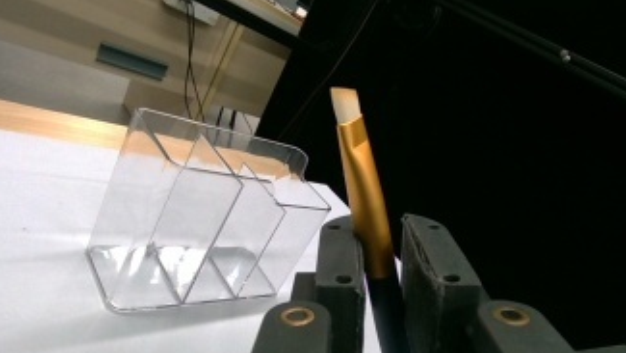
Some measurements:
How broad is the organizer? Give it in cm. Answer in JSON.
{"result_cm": 13.0}
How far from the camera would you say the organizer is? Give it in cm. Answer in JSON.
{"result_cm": 22.6}
